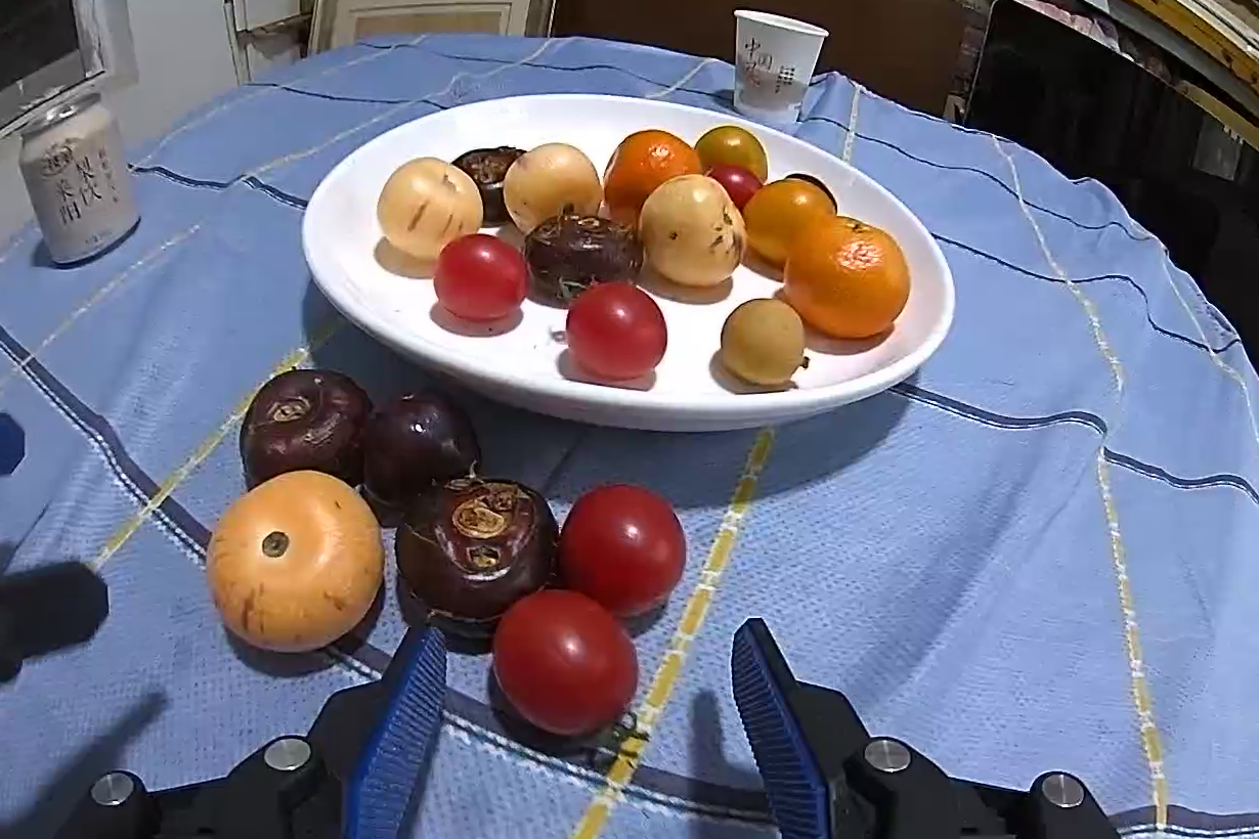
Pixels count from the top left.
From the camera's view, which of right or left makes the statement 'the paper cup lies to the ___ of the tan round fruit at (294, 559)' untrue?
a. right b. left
b.
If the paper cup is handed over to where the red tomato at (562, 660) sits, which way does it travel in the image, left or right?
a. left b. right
a.
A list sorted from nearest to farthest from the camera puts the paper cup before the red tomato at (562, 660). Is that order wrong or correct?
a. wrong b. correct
a.
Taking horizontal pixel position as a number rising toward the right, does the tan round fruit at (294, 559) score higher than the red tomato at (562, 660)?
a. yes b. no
b.
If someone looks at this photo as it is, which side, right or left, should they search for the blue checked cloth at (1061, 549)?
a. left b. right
b.
